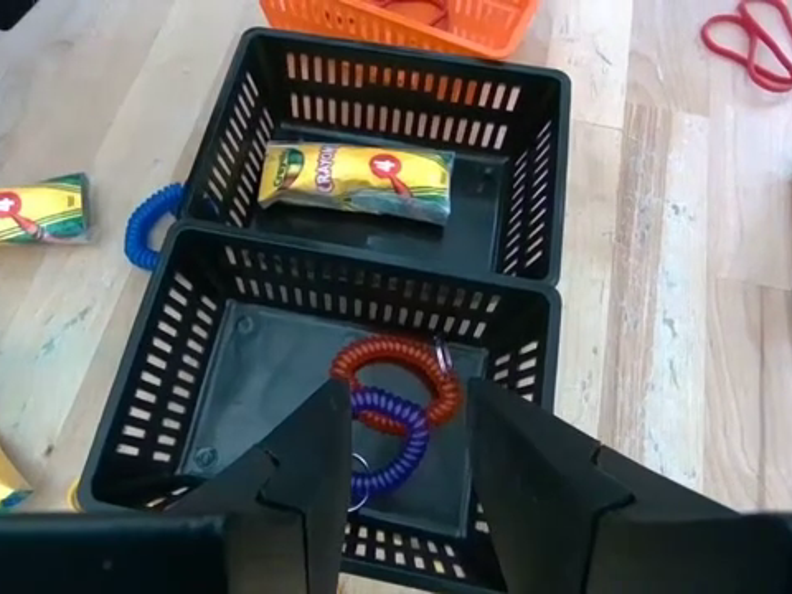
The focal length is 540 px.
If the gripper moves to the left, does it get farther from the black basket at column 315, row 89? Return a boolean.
false
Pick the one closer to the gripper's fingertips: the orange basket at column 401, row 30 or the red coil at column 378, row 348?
the red coil
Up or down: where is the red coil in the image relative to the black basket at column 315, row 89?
down
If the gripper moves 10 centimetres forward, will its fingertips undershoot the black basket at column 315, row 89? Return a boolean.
true
